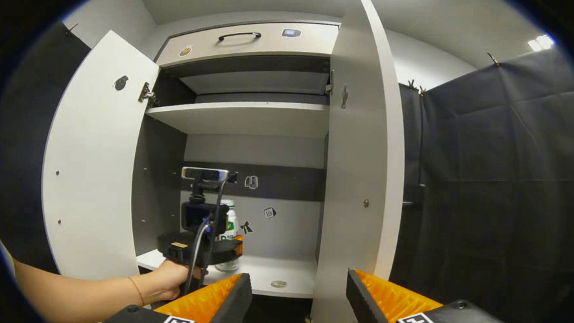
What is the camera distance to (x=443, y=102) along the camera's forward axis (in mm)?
868

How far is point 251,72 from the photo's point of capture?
1.686ft

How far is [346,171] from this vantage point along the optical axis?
0.786 feet

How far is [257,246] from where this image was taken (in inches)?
24.24

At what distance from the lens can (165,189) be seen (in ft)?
1.777

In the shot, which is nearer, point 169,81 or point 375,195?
point 375,195

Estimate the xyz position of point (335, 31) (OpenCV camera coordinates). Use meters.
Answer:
(0.122, -0.398, 0.441)

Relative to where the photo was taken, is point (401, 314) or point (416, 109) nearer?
point (401, 314)

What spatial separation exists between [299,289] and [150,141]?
0.539m

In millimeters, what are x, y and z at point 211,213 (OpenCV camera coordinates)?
(-117, 87, 294)

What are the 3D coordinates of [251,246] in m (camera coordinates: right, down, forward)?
(-0.117, 0.312, 0.616)

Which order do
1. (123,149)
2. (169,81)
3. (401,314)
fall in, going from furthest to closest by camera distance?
(169,81) > (123,149) > (401,314)

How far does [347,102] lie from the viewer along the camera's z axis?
0.259m

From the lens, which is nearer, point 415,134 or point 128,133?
point 128,133

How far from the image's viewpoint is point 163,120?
489mm

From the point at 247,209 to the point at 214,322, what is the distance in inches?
22.91

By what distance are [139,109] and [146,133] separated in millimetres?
75

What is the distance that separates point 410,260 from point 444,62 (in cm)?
265.1

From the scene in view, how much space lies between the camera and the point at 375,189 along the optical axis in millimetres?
147

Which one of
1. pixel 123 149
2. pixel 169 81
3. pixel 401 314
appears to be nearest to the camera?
pixel 401 314

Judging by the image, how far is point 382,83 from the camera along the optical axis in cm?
14.6

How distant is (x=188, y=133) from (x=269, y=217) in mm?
419

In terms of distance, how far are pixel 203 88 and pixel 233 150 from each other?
262mm
